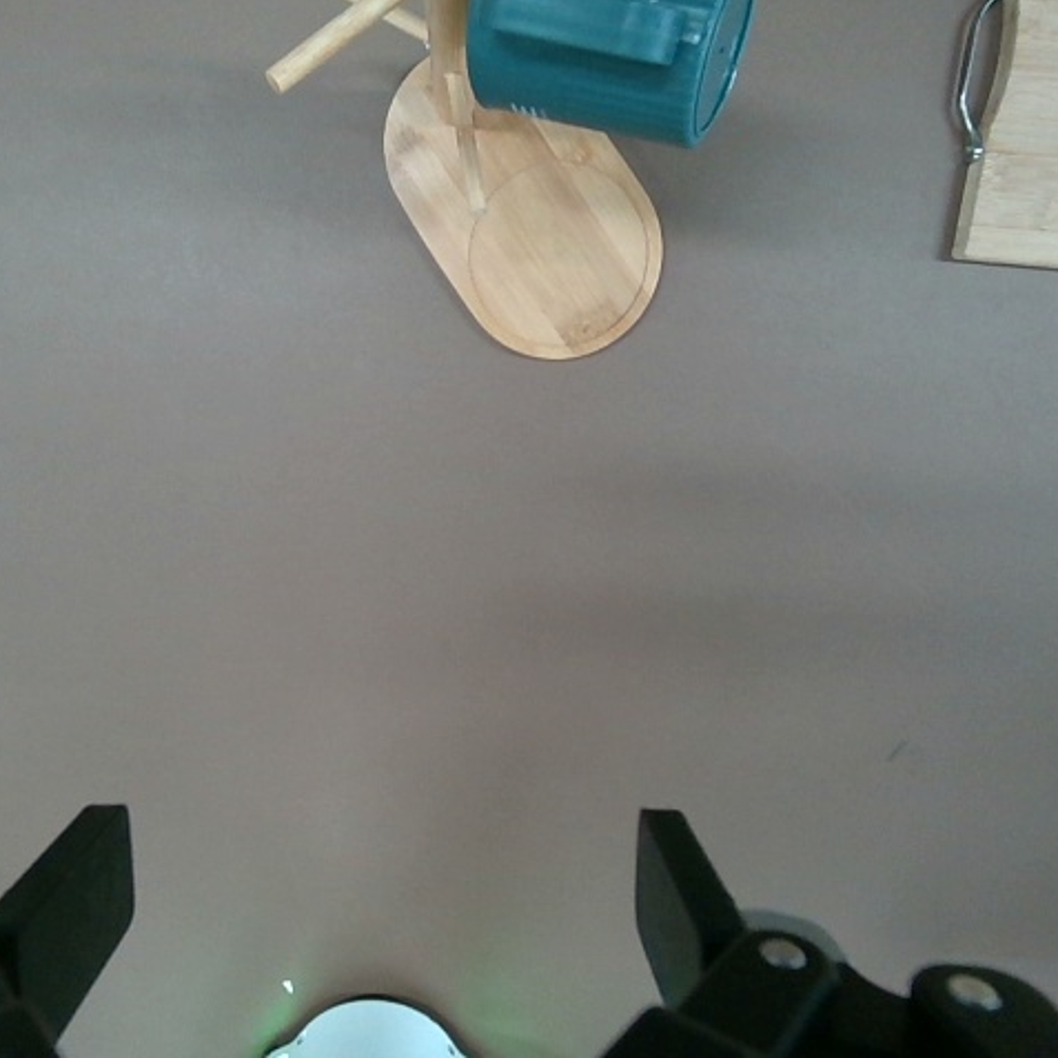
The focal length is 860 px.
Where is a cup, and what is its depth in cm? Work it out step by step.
Position in the image: (608, 60)
Edges: (469, 70), (735, 70)
Size in the image = 735 - 469 = 266 px
Actual size ≈ 11.3 cm
Distance = focal length × actual size / size in the image = 860 × 11.3 / 266 = 36.5 cm
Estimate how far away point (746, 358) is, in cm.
59.6
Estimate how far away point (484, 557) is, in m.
0.628
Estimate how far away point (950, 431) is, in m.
0.603
